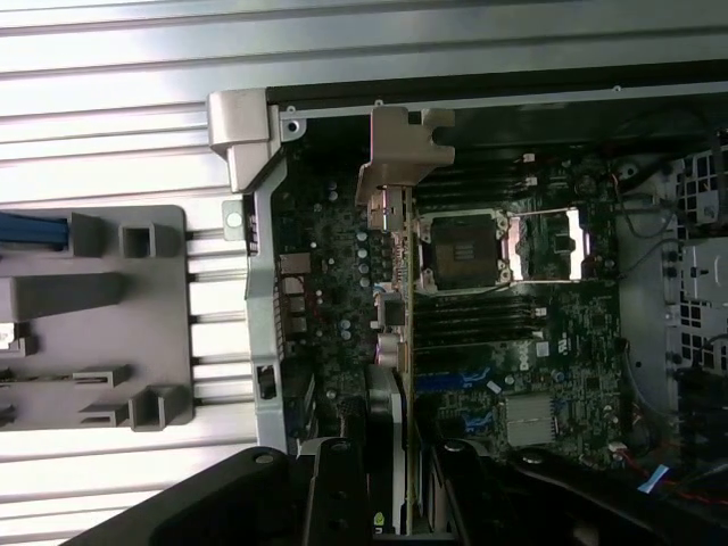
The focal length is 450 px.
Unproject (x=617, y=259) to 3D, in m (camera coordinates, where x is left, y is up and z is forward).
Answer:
(-0.235, 0.017, 0.411)

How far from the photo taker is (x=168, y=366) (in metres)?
0.422

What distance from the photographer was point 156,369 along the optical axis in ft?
1.385

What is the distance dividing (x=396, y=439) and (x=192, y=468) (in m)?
0.369

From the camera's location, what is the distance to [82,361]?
420 millimetres

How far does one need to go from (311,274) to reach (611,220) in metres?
0.280

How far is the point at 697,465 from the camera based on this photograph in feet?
1.163

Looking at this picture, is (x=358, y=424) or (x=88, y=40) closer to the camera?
(x=358, y=424)

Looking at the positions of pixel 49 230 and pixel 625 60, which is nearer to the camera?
pixel 49 230

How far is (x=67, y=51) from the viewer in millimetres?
415

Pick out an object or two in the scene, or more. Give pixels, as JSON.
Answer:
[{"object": "gpu", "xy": [400, 329]}]

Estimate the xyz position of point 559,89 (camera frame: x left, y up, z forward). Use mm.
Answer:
(-113, 109, 257)

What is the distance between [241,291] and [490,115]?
10.59 inches

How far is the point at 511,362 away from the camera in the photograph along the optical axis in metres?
0.413

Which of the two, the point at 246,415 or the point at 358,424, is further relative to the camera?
the point at 246,415

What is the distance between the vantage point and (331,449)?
0.108m

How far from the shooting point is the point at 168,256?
0.410 m

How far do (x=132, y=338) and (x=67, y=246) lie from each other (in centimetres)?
10.0
